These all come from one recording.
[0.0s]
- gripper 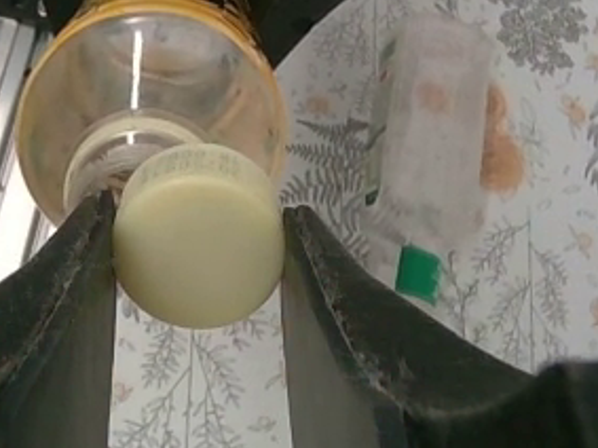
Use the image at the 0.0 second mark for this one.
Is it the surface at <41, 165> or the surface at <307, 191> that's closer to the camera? That's the surface at <41, 165>.
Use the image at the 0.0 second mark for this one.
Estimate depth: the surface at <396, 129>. 50.5 cm, roughly.
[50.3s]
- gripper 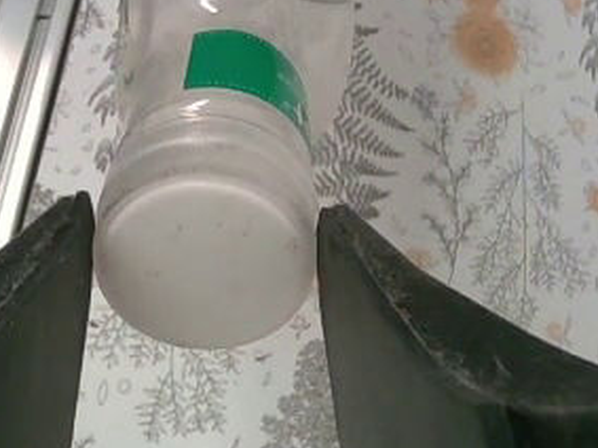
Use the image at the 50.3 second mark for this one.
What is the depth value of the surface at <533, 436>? Approximately 5.3 cm.
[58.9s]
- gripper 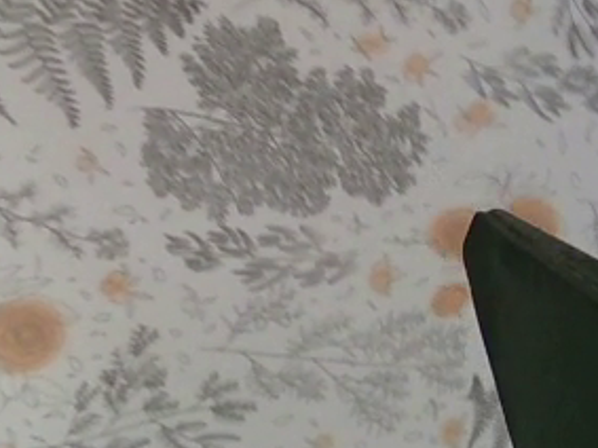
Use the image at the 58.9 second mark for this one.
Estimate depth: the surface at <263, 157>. Maybe 43.5 cm.
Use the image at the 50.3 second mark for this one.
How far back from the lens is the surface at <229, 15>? 18.2 cm.
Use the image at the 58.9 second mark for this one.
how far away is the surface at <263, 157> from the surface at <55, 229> Just about 11.2 cm.
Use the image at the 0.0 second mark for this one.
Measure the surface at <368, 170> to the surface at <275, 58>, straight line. Best guess: 25.4 cm.
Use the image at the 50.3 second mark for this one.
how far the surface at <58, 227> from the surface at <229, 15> My estimate is 7.6 cm.
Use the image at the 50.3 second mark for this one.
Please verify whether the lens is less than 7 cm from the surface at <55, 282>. no
